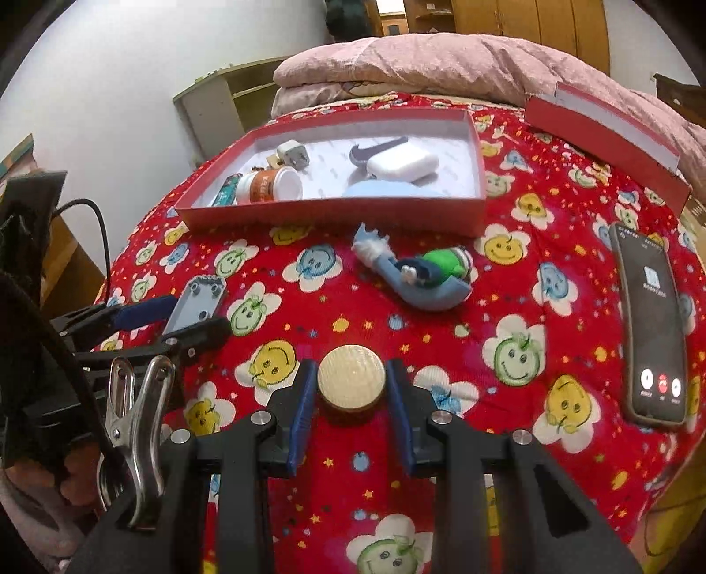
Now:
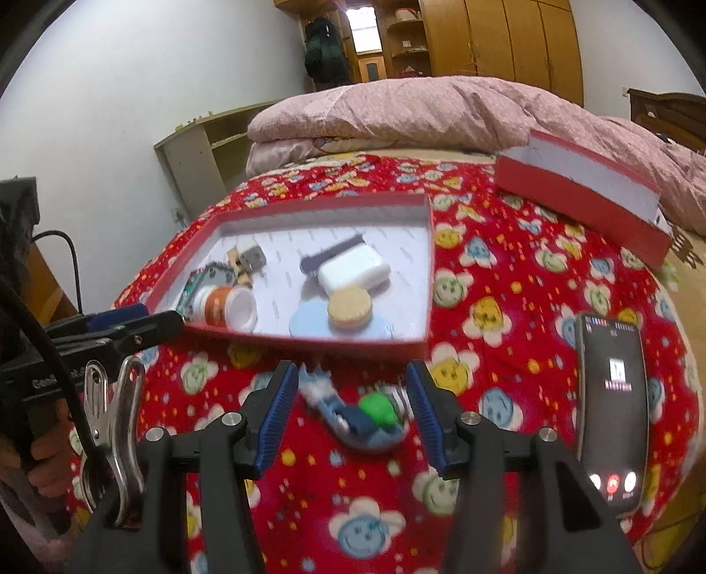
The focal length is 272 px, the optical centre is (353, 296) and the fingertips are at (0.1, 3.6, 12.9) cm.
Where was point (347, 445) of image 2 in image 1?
[408, 304]
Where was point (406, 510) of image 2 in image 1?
[477, 380]
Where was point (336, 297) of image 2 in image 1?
[388, 177]
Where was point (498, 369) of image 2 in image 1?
[548, 248]
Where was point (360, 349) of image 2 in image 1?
[418, 211]
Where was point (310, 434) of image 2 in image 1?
[366, 297]
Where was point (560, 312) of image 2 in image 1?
[595, 218]
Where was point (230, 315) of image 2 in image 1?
[279, 188]
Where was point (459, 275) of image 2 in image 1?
[501, 176]
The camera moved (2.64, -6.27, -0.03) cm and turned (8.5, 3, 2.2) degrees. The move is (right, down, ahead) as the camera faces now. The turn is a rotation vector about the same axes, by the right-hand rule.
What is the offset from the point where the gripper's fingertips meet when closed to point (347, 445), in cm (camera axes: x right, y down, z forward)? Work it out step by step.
Match in image 1: (408, 304)
Lens distortion: too large to triangulate
Depth by eye ~ 14.6 cm
Right of the camera ~ -0.4 cm
Down from the camera ~ 8.9 cm
Offset = (right, down, depth) - fingertips = (-0.4, 8.9, 14.6) - (0.1, 3.6, 12.9) = (-0.5, 5.3, 1.7) cm
Is that point where the fingertips would close? no
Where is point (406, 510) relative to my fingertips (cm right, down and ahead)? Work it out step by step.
Match in image 1: (477, 380)
Lens distortion: too large to triangulate
Depth by eye ~ 11.3 cm
Right of the camera ~ 2.9 cm
Down from the camera ~ 11.7 cm
Offset = (right, down, depth) - fingertips = (2.9, 11.7, 11.3) - (0.1, 3.6, 12.9) = (2.8, 8.1, -1.6) cm
Is that point where the fingertips would close? no
